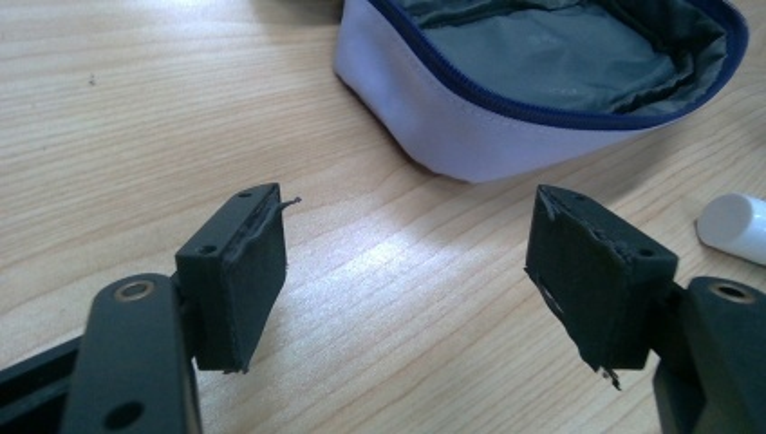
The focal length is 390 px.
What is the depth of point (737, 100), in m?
0.259
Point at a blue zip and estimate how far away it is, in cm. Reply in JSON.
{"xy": [569, 120], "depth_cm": 13.2}
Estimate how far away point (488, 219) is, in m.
0.157
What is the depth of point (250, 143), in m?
0.150
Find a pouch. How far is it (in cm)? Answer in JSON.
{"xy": [579, 94], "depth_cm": 20.3}
